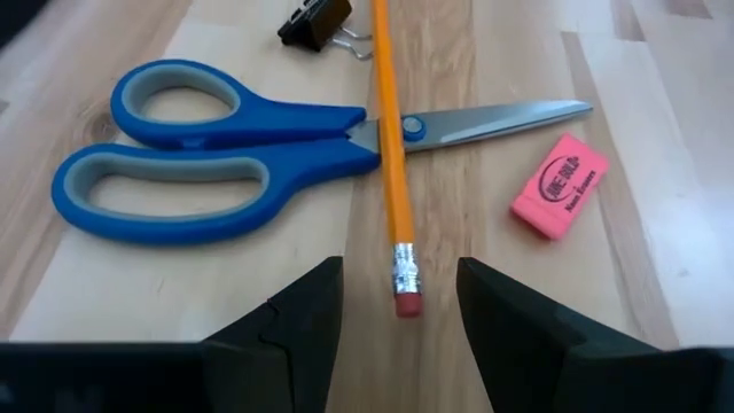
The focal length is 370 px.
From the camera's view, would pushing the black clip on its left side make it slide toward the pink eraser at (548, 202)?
yes
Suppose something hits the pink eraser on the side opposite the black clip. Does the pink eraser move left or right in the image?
left
